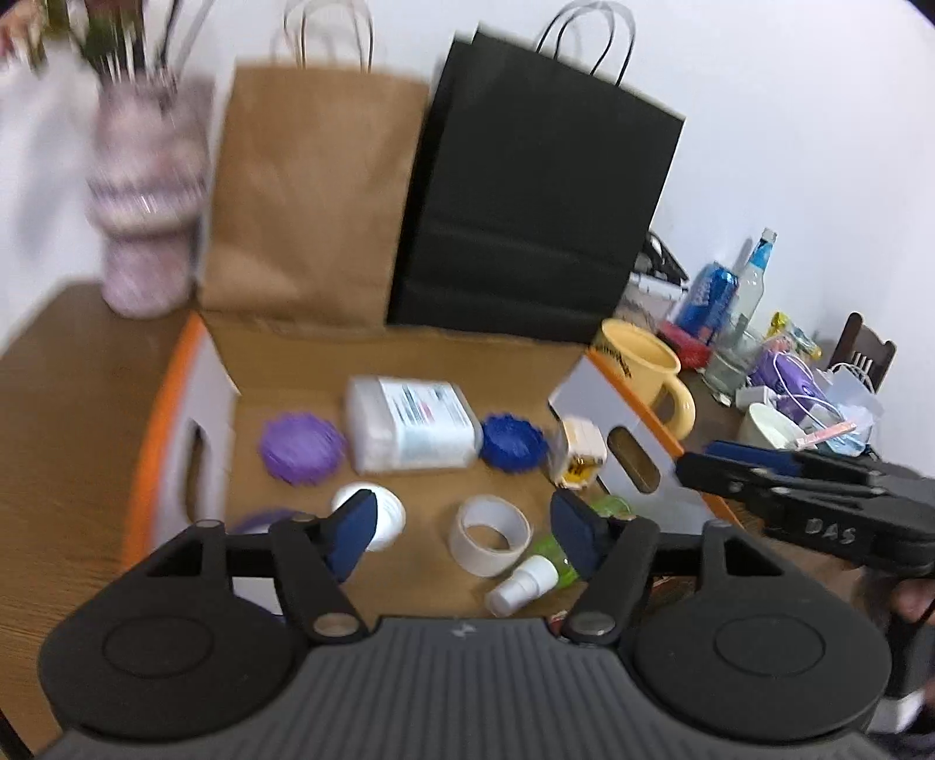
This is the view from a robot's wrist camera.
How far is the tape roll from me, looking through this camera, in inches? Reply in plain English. That's 10.8 in.
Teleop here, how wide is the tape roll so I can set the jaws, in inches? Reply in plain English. It measures about 1.8 in.
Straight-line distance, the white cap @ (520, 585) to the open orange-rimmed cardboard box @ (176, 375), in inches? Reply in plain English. approx 8.9 in
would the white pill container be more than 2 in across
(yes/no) Yes.
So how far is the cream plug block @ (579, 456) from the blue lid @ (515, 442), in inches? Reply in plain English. Looks like 2.0 in.
